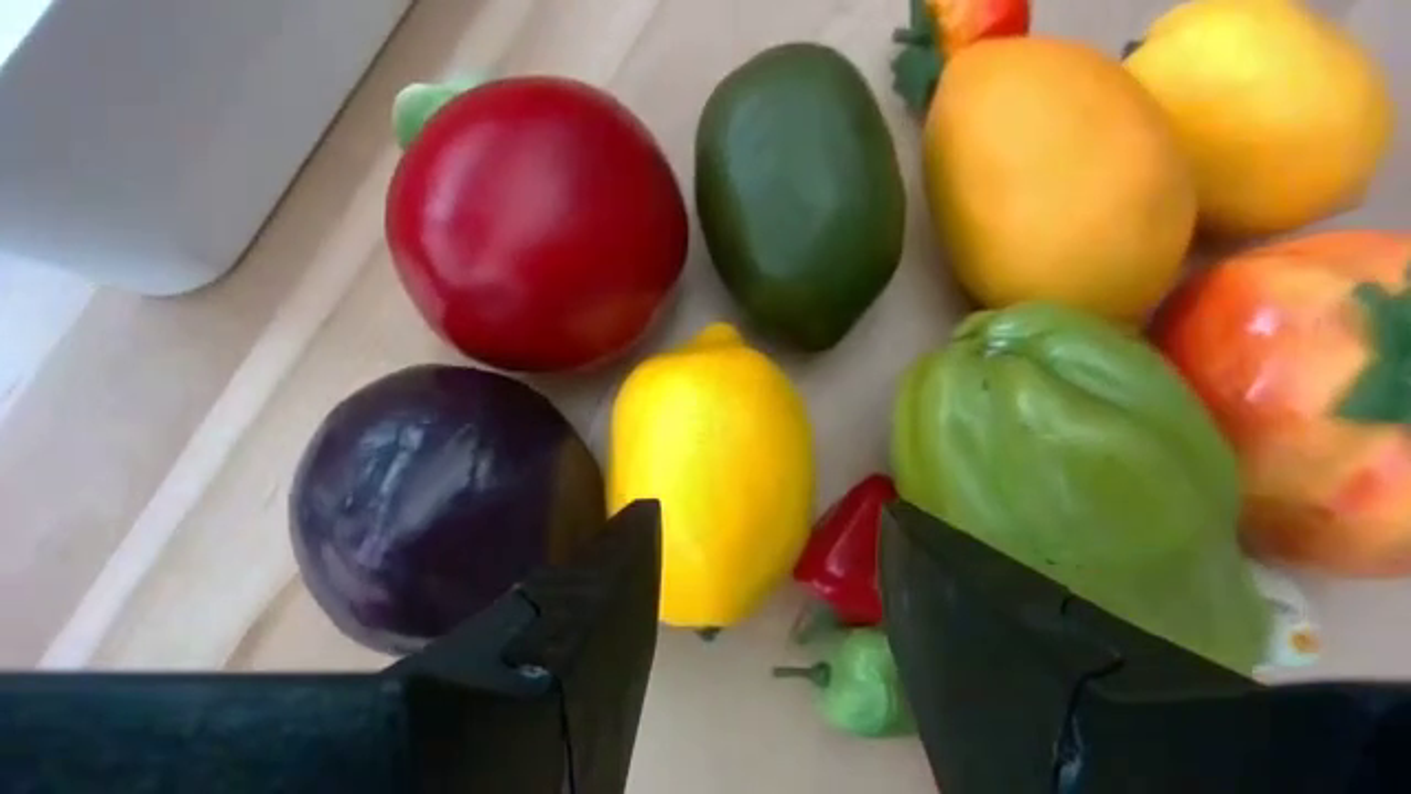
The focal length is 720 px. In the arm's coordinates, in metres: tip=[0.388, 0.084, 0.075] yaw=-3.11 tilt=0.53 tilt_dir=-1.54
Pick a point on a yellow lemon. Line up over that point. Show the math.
Yellow lemon: at (711, 468)
Spot straight below the gripper: (760, 531)
Error right in the image ≈ -0.011 m
Error up in the image ≈ 0.013 m
Image right, in the arm's axes = (cos(yaw), sin(yaw)) = (cos(-3.11), sin(-3.11)) = (-1.000, -0.032)
Image up, in the arm's axes = (-sin(yaw), cos(yaw)) = (0.032, -1.000)
Move = error right × image right + error up × image up = -0.011 × (-1.000, -0.032) + 0.013 × (0.032, -1.000) = (0.011, -0.013) m
Goal = tip + move = (0.388, 0.084) + (0.011, -0.013) = (0.399, 0.071) m
Length of the move = √(0.011² + (-0.013)²) = 0.017 m
Already lined up (within 0.02 m)? 0.017 < 0.02, so yes
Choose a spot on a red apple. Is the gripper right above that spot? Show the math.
Red apple: at (536, 217)
Spot straight below the gripper: (760, 531)
Error right in the image ≈ -0.047 m
Error up in the image ≈ 0.066 m
Image right, in the arm's axes = (cos(yaw), sin(yaw)) = (cos(-3.11), sin(-3.11)) = (-1.000, -0.032)
Image up, in the arm's axes = (-sin(yaw), cos(yaw)) = (0.032, -1.000)
Move = error right × image right + error up × image up = -0.047 × (-1.000, -0.032) + 0.066 × (0.032, -1.000) = (0.049, -0.064) m
Goal = tip + move = (0.388, 0.084) + (0.049, -0.064) = (0.437, 0.020) m
Length of the move = √(0.049² + (-0.064)²) = 0.081 m
Lined up (within 0.02 m)? 0.081 ≥ 0.02, so no
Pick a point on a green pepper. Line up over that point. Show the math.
Green pepper: at (1083, 462)
Spot straight below the gripper: (760, 531)
Error right in the image ≈ 0.056 m
Error up in the image ≈ 0.012 m
Image right, in the arm's axes = (cos(yaw), sin(yaw)) = (cos(-3.11), sin(-3.11)) = (-1.000, -0.032)
Image up, in the arm's axes = (-sin(yaw), cos(yaw)) = (0.032, -1.000)
Move = error right × image right + error up × image up = 0.056 × (-1.000, -0.032) + 0.012 × (0.032, -1.000) = (-0.056, -0.014) m
Goal = tip + move = (0.388, 0.084) + (-0.056, -0.014) = (0.332, 0.070) m
Length of the move = √((-0.056)² + (-0.014)²) = 0.058 m
Already lined up (within 0.02 m)? 0.058 ≥ 0.02, so no
